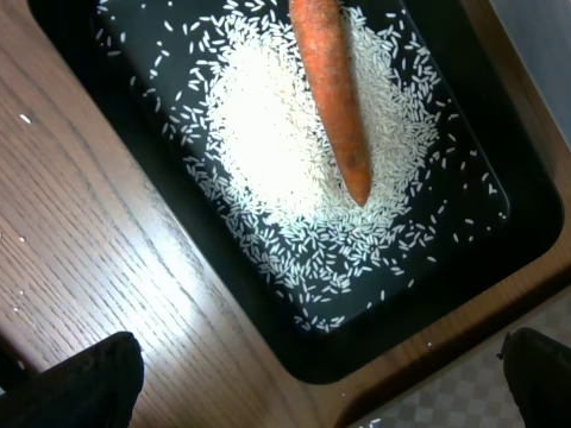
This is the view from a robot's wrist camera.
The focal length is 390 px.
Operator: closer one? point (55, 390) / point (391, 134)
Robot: point (55, 390)
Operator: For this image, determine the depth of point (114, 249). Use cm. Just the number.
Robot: 25.7
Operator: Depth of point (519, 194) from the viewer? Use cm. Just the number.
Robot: 23.1
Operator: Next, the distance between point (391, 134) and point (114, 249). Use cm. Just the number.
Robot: 19.1
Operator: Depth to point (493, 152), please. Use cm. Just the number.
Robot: 23.2
